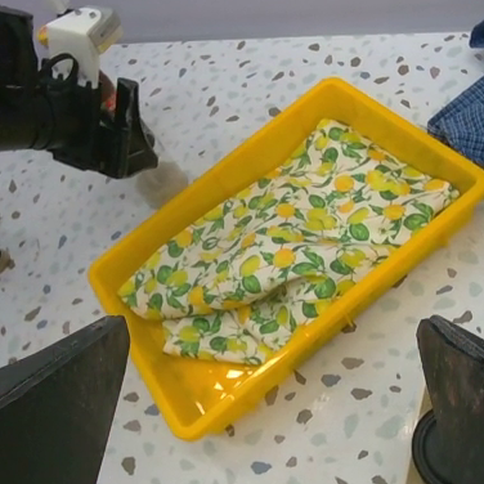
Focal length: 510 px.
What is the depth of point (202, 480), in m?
0.475
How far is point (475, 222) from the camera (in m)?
0.516
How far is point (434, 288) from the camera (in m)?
0.496
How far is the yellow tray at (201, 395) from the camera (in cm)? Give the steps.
Actual size ≈ 36.8 cm
Opposite edges: (136, 365), (421, 131)
Size in pixels = √((421 - 136)² + (365 - 131)²) = 369 px
Distance from the camera = focal length · actual size / size in pixels = 510 · 36.8 / 369 = 50.9 cm
